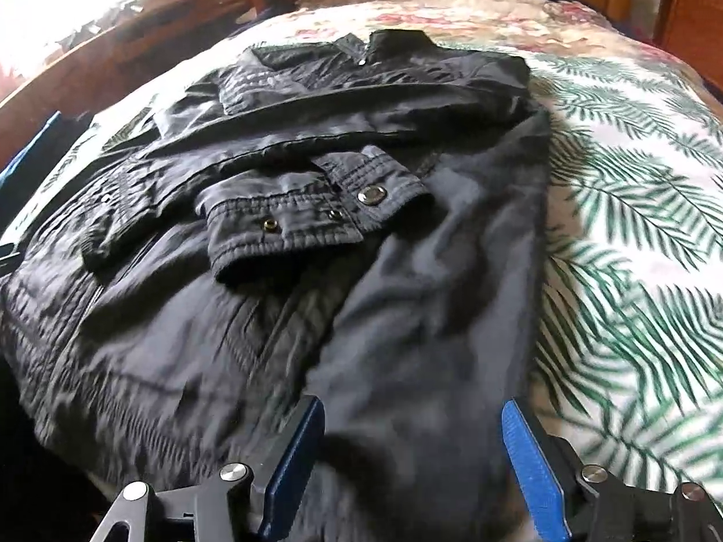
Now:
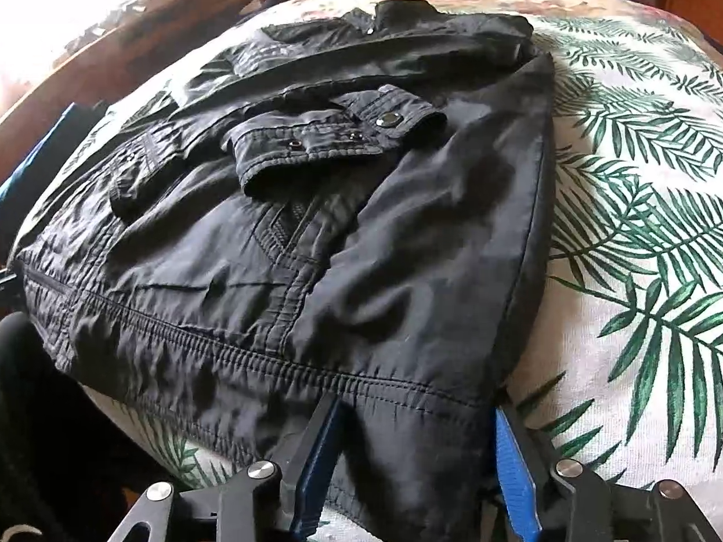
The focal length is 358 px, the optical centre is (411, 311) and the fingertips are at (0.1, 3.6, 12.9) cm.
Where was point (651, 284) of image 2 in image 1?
[627, 404]
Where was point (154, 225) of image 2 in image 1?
[126, 301]
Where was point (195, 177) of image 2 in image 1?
[168, 243]
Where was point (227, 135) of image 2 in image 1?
[201, 196]
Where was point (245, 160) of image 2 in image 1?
[217, 242]
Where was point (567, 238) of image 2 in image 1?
[547, 358]
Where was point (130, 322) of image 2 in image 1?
[107, 409]
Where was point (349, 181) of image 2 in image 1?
[326, 275]
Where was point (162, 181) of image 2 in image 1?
[134, 240]
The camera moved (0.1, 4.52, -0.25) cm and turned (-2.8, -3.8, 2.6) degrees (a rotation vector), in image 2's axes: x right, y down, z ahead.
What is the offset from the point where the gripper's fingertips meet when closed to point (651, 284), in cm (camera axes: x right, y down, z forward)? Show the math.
Same point in image 1: (627, 404)
Lens distortion: too large to triangulate
Estimated depth ~ 14.0 cm
Right of the camera ~ 11.3 cm
Down from the camera ~ -1.2 cm
Offset = (right, down, depth) - fingertips = (11.3, -1.2, 14.0) - (0.1, 3.6, 12.9) = (11.2, -4.8, 1.1) cm
Between the fingers? no
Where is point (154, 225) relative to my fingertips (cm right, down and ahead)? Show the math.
Same point in image 1: (126, 301)
Lens distortion: too large to triangulate
Estimated depth ~ 17.0 cm
Right of the camera ~ -15.4 cm
Down from the camera ~ -5.2 cm
Offset = (right, down, depth) - fingertips = (-15.4, -5.2, 17.0) - (0.1, 3.6, 12.9) = (-15.5, -8.8, 4.1) cm
Between the fingers? no
